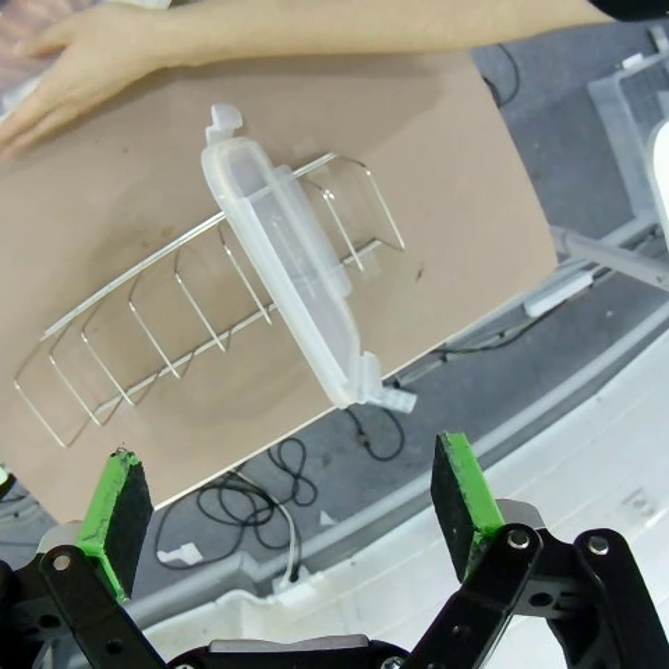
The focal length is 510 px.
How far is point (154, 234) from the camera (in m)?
0.41
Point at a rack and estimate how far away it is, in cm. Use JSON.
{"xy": [172, 365], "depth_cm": 43.7}
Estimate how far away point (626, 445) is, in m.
1.34
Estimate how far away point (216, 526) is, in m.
1.56
